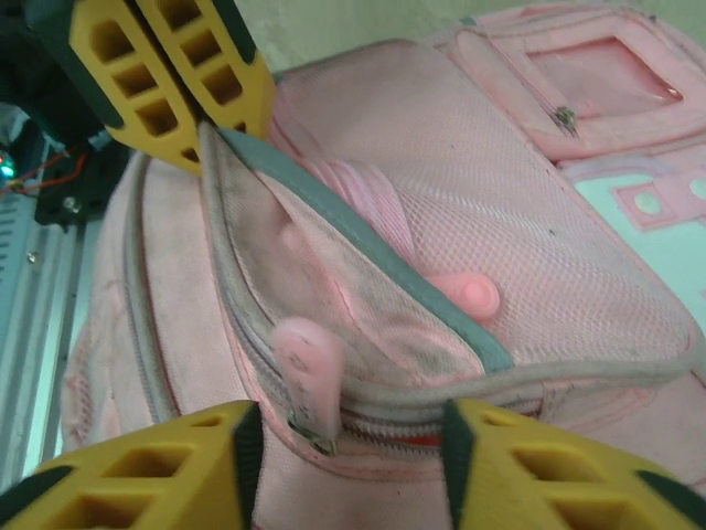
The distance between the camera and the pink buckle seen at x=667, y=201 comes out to 213 millimetres.
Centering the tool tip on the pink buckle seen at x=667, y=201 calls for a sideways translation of 155 millimetres right.
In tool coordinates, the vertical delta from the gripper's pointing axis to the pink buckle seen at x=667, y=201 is 3 millimetres up.
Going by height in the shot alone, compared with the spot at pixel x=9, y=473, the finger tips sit higher.
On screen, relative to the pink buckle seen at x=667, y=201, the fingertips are lower.
